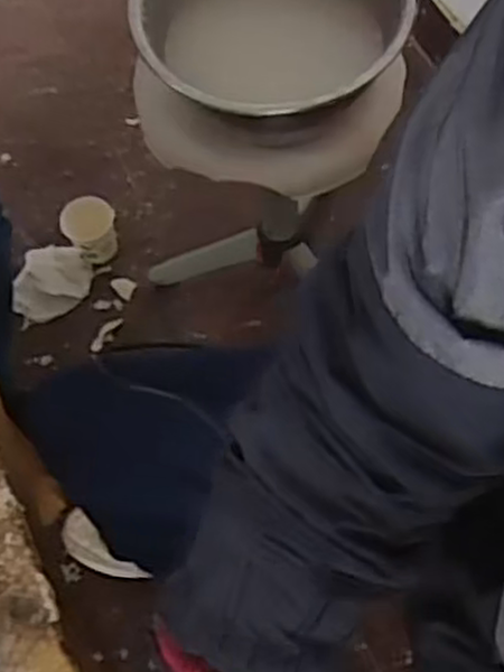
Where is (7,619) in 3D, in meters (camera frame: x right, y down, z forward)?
(-0.160, 0.185, 0.581)

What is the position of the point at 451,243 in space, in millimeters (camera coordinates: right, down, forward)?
(64, -30, 265)

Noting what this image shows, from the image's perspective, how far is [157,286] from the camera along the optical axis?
1.183m

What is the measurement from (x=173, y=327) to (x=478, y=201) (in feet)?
3.165

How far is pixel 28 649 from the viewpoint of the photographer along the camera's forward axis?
57.2 centimetres

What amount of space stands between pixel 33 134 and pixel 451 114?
1.116 meters

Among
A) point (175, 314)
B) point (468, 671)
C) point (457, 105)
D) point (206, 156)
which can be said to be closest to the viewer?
point (457, 105)

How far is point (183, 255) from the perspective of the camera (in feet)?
3.804

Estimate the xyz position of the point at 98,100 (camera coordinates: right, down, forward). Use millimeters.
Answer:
(-239, -366, 1293)

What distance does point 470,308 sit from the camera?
263 millimetres

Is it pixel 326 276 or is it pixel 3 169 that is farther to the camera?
pixel 3 169

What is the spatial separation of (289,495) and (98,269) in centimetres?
90.4

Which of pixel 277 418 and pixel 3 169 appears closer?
pixel 277 418

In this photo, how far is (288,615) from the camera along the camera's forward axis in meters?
0.335

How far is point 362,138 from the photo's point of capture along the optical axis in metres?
0.791

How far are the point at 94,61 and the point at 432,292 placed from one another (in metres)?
1.213

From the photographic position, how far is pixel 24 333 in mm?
1156

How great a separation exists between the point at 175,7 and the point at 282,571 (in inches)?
24.93

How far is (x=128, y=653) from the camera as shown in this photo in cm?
100.5

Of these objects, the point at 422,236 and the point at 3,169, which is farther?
the point at 3,169

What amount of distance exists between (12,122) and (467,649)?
1.085m

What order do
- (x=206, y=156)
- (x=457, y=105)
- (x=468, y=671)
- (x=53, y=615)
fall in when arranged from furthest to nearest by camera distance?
(x=206, y=156) → (x=53, y=615) → (x=468, y=671) → (x=457, y=105)

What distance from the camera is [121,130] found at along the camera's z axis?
4.195ft
